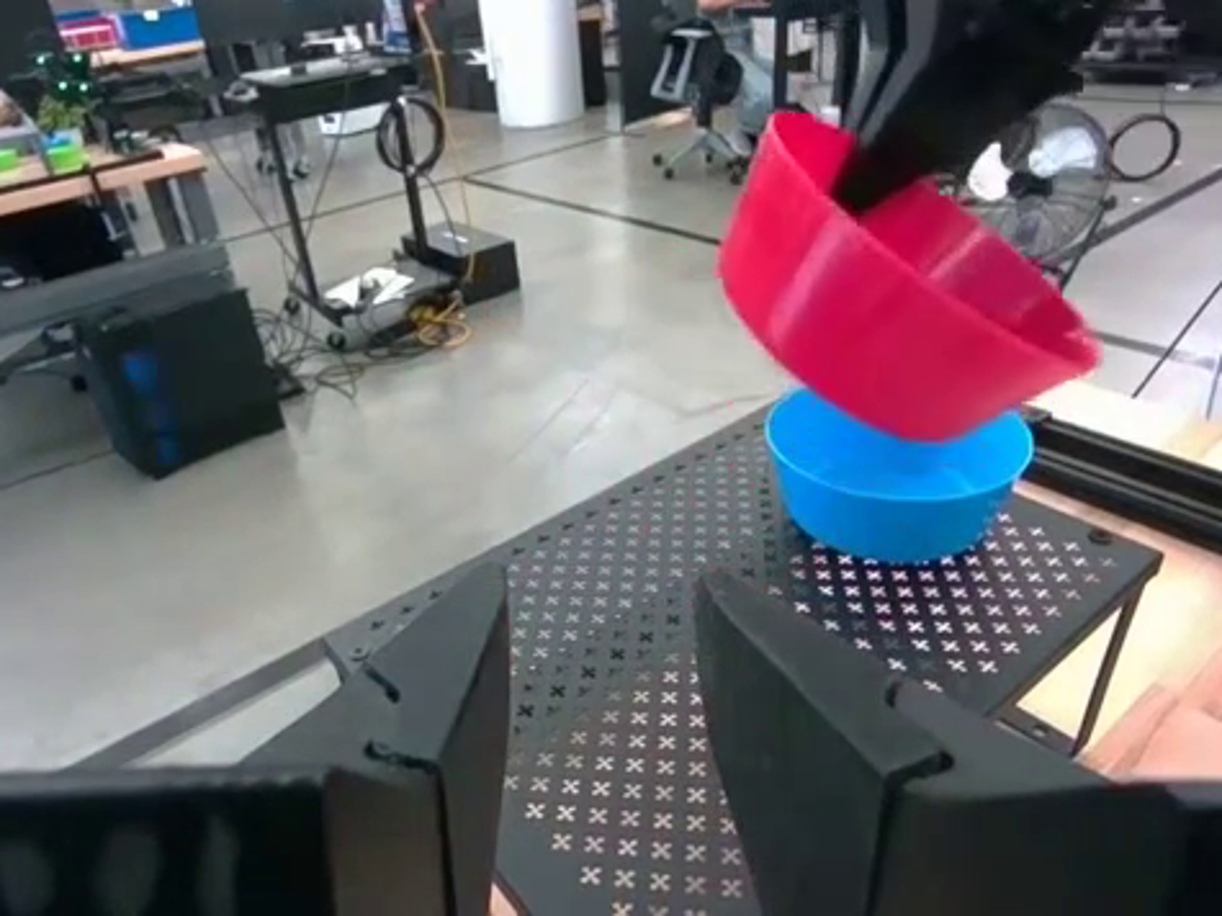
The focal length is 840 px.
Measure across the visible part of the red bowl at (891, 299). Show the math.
Actual size: about 9.2 cm
Opposite edges: (746, 192), (1021, 401)
Size in the image = sqrt((1021 - 746)^2 + (401 - 192)^2) = 345 px
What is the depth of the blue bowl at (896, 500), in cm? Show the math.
Actual size: about 9.8 cm
Opposite edges: (778, 470), (1008, 493)
Size in the image = sqrt((1008 - 778)^2 + (493 - 470)^2) = 231 px
Depth = focal length * actual size / size in the image = 840 * 9.8 / 231 = 35.6 cm
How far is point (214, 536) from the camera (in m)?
2.262
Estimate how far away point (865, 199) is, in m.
0.289
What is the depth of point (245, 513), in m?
2.348
